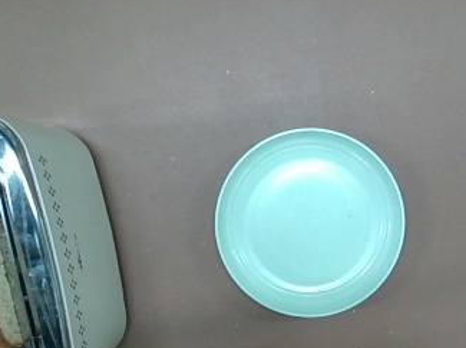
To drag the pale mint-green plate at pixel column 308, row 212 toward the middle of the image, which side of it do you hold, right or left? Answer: Left.
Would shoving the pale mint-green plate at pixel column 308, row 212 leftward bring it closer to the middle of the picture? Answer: Yes.
